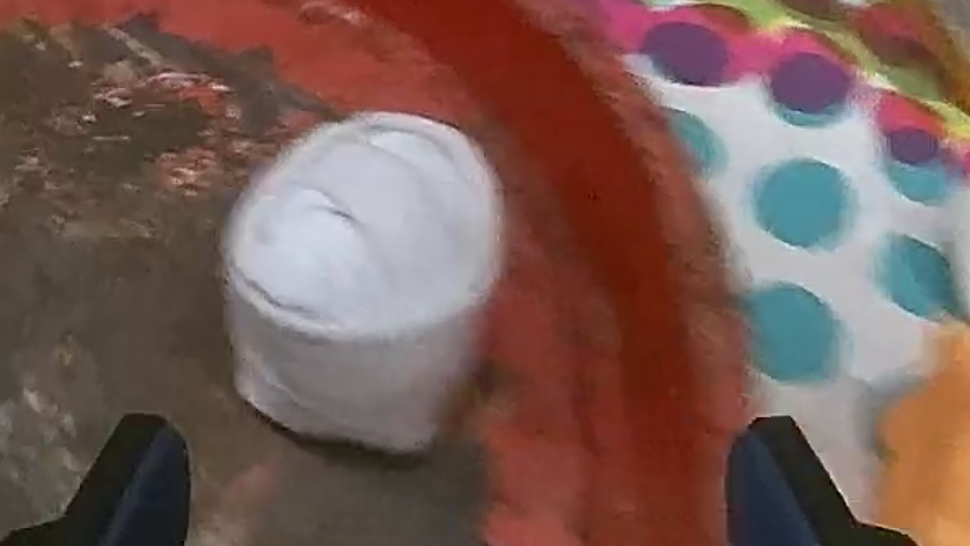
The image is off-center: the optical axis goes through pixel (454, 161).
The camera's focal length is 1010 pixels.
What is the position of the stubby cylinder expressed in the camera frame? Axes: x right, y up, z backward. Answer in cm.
(-1.4, -1.7, -16.1)

